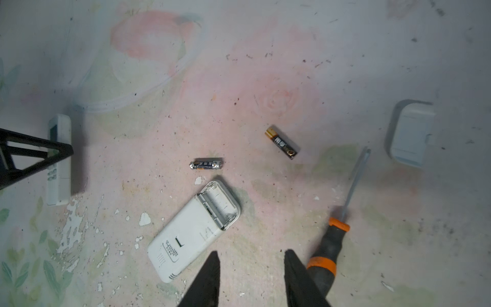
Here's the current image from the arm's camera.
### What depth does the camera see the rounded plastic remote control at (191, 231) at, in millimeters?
approximately 210 mm

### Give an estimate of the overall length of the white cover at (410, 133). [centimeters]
approximately 5.9 cm

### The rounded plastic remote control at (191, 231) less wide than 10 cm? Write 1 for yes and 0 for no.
1

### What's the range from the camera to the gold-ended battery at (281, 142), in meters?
approximately 0.196 m

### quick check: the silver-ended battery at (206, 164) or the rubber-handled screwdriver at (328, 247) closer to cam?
the rubber-handled screwdriver

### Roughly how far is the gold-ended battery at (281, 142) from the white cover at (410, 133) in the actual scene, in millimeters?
approximately 126 mm

